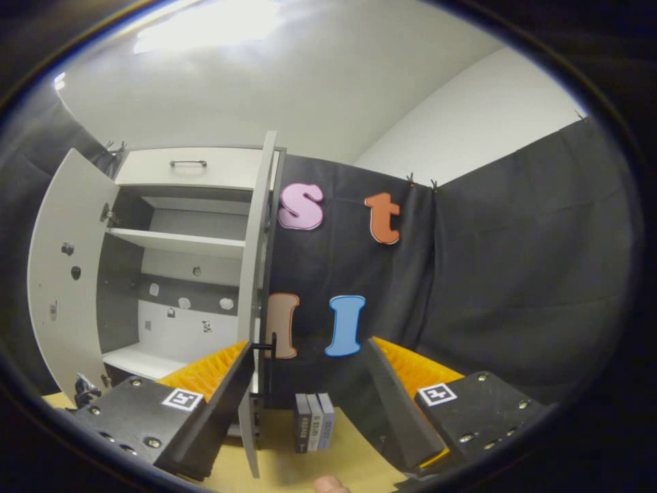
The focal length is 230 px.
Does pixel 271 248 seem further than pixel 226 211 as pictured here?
No

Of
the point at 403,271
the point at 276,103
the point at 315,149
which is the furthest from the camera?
the point at 315,149

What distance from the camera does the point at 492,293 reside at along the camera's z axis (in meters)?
0.630

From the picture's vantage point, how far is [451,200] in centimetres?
96.0

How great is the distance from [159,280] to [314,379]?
0.782 metres

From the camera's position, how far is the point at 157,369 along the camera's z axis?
398 millimetres

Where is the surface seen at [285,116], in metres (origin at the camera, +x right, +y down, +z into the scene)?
(-0.342, -1.278, 1.560)

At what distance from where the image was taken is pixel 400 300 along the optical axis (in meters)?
0.897

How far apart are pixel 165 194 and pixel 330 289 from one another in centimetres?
71.9

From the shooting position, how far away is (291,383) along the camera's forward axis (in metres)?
0.743

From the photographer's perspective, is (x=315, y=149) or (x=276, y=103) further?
(x=315, y=149)

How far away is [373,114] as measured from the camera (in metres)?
1.517

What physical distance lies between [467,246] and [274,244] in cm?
81.5

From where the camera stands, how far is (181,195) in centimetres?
53.4

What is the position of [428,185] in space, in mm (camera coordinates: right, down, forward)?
(616, -420, 1190)

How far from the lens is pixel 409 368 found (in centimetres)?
10.2

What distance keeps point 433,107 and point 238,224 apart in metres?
1.614

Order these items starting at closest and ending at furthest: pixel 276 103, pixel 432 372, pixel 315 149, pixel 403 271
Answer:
pixel 432 372, pixel 403 271, pixel 276 103, pixel 315 149

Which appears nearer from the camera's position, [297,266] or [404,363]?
[404,363]

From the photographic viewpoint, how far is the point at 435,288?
920 millimetres

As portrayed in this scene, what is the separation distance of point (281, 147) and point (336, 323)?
761 millimetres

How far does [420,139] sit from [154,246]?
1.717m

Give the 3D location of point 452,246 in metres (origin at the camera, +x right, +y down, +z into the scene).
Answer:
(0.575, -0.002, 0.896)
